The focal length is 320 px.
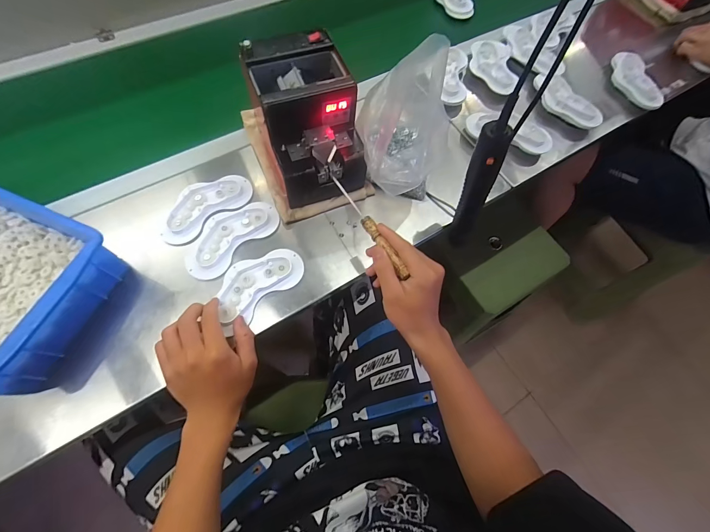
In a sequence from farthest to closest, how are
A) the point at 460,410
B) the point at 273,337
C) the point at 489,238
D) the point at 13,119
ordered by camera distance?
the point at 273,337 > the point at 489,238 > the point at 13,119 > the point at 460,410

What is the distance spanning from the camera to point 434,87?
397mm

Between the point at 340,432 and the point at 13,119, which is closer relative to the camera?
the point at 340,432

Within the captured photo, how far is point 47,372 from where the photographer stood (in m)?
0.387

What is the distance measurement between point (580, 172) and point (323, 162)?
74.8 cm

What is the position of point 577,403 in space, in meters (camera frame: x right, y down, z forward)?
(0.737, 0.455, 1.068)

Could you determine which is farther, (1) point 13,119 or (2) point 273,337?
(2) point 273,337

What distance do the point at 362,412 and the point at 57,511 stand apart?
45.59 inches

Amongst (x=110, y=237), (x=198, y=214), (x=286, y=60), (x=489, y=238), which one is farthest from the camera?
(x=489, y=238)

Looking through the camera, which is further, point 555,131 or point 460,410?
point 555,131

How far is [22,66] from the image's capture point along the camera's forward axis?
1.930 ft

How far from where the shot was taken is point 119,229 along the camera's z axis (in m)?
0.718

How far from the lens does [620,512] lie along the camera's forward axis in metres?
1.207

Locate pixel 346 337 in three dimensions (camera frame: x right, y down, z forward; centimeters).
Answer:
(-1.4, 12.0, 53.8)

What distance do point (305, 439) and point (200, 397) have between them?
0.655 ft

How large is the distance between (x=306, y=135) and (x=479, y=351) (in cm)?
116.1

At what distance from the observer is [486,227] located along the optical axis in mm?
845

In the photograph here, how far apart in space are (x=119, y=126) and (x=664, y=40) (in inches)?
53.75

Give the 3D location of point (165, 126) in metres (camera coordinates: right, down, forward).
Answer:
(-0.386, -0.284, 0.658)

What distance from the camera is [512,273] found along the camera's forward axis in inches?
32.50

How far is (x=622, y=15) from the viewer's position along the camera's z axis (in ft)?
3.300

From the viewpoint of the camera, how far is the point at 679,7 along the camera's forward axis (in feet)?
2.824

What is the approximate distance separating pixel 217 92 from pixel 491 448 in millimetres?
783
